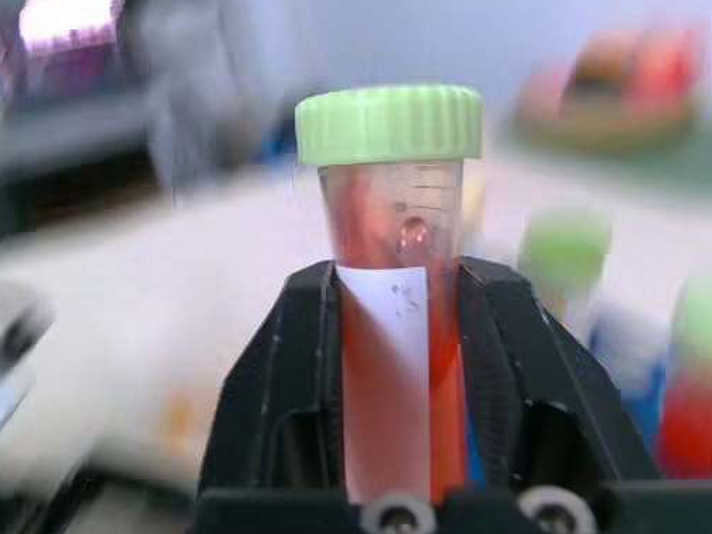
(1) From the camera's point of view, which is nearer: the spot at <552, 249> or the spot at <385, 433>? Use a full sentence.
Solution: Between the spot at <552, 249> and the spot at <385, 433>, the one closer to the camera is the spot at <385, 433>.
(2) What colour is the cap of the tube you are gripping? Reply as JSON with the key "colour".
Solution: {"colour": "light green"}
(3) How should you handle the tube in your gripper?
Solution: Keep it upright and grip gently.
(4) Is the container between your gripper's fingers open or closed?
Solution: It is closed with a screw-on lid.
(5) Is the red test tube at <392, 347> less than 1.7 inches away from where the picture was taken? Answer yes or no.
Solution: no
